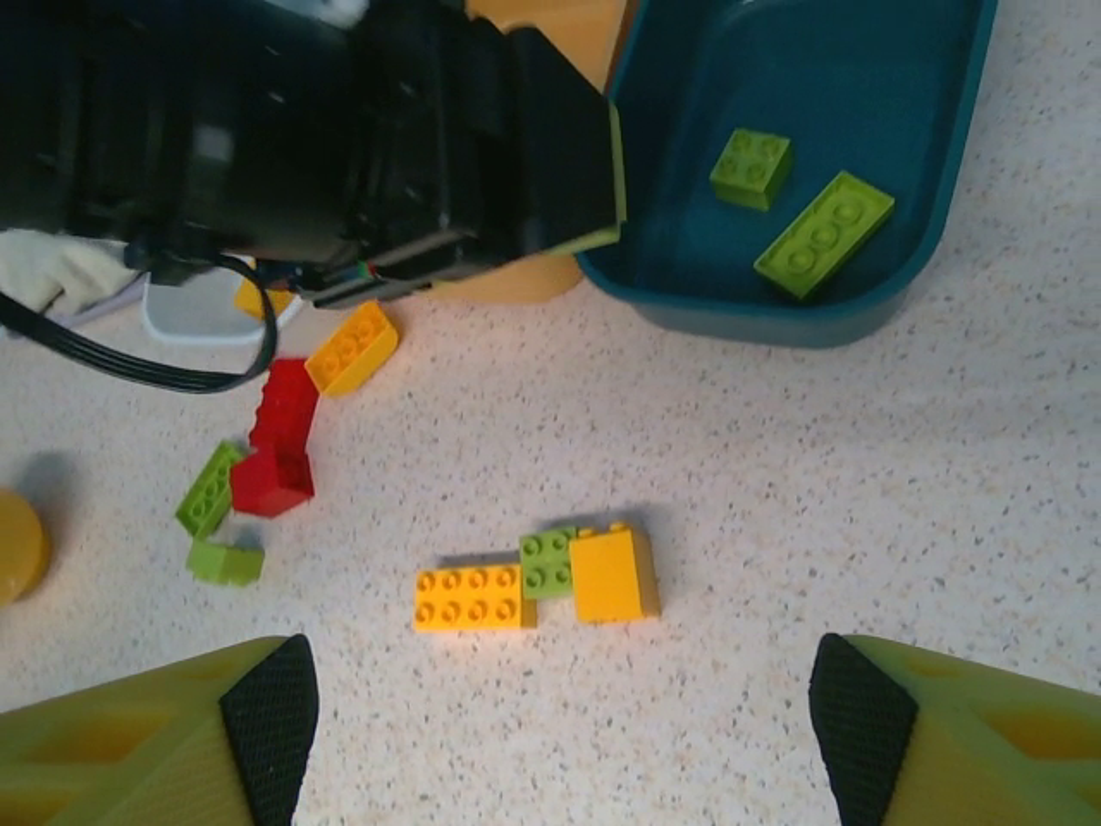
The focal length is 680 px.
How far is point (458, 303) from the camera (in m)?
0.432
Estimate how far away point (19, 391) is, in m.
0.623
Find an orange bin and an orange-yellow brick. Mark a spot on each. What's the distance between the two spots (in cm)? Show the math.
Orange bin: at (582, 26), depth ≈ 45.1 cm
Orange-yellow brick: at (365, 343), depth ≈ 42.8 cm
Difference across the image ≈ 25.8 cm
Depth difference = 45.1 − 42.8 = 2.3 cm
Total distance = √(difference across the image² + depth difference²) = √(25.8² + 2.3²) = 25.9 cm
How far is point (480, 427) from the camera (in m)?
0.398
